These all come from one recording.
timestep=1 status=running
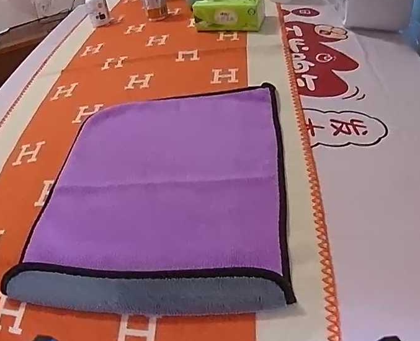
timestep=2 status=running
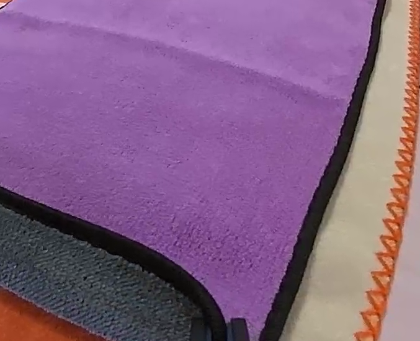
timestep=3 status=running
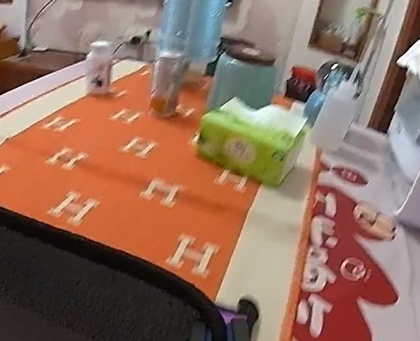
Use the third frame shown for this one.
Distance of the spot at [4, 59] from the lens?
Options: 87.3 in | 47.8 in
87.3 in

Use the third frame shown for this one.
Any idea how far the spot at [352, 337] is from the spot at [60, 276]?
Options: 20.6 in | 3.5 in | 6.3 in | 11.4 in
11.4 in

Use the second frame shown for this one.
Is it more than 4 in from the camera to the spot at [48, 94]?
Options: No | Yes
Yes

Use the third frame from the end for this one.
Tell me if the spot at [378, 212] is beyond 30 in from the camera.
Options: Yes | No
No

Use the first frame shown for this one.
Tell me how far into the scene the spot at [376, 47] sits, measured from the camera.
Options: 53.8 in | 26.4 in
26.4 in

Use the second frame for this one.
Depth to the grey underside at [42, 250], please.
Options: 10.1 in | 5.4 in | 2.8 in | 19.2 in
5.4 in

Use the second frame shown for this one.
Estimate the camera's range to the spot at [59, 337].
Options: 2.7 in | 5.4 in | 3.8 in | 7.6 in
5.4 in

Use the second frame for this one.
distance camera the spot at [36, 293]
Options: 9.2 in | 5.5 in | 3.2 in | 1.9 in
5.5 in

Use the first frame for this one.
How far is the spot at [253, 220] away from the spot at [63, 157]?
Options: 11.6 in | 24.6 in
11.6 in

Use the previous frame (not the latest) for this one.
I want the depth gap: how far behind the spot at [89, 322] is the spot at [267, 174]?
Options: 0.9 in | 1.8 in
1.8 in

